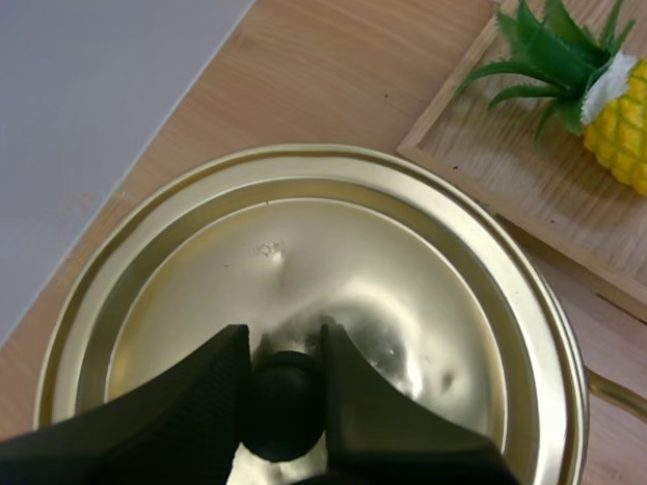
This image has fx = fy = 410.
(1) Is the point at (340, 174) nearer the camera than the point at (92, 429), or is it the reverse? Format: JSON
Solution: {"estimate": "point at (92, 429)"}
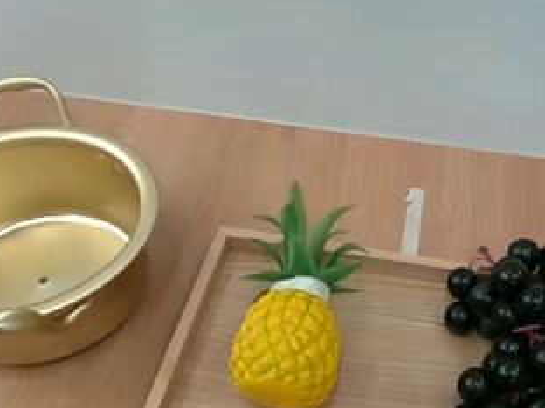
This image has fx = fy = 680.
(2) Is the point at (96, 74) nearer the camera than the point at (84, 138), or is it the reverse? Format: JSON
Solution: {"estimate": "point at (84, 138)"}
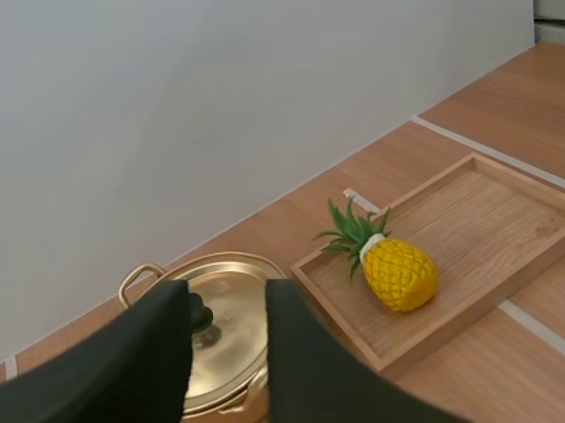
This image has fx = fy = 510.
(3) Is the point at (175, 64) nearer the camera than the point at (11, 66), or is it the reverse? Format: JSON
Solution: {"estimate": "point at (11, 66)"}
